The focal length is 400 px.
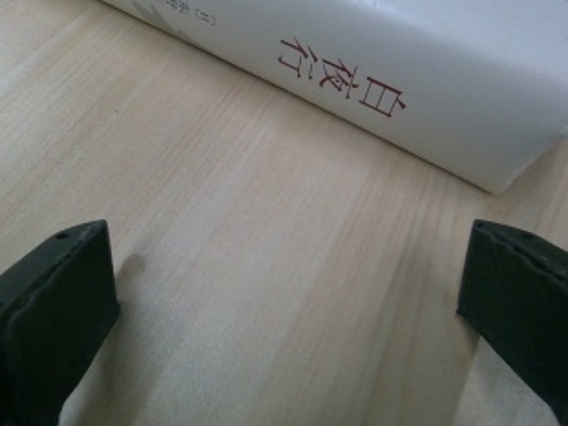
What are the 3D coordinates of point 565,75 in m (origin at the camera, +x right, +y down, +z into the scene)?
(0.062, -0.031, 0.094)

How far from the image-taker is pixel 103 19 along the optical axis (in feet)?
0.471

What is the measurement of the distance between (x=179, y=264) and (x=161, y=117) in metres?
0.050

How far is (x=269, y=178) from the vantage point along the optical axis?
0.385ft

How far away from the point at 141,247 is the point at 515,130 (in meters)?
0.099

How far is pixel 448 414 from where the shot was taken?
0.093 metres

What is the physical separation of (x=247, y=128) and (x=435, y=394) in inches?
3.47

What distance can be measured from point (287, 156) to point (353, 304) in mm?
48

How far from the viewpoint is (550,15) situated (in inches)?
4.08

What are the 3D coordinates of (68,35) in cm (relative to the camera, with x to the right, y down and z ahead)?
(-7.9, -6.5, 13.8)

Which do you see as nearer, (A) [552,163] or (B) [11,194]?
(B) [11,194]

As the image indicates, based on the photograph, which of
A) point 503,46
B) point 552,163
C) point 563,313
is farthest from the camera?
point 552,163

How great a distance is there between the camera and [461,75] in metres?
0.099

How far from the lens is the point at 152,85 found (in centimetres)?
13.0

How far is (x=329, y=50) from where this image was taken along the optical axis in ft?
0.358

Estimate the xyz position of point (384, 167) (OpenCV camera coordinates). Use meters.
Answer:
(0.030, -0.014, 0.123)

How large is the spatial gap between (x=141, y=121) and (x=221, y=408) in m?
0.087

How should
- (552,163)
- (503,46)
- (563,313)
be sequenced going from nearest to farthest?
(563,313)
(503,46)
(552,163)

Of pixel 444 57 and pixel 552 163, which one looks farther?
pixel 552 163

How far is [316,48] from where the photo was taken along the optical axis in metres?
0.111

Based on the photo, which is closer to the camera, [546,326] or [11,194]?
[546,326]

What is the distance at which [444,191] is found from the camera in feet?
0.397

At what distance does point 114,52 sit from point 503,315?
14.0 cm
